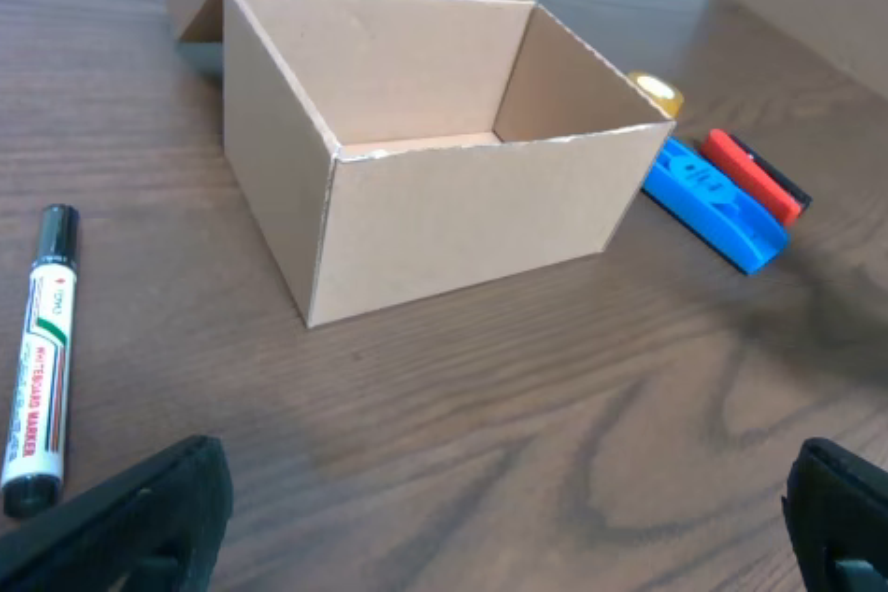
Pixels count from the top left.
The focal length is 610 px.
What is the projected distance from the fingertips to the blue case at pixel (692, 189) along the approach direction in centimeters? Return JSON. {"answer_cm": 33.7}
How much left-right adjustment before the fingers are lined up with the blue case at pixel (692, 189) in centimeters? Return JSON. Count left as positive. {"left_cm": -13.3}
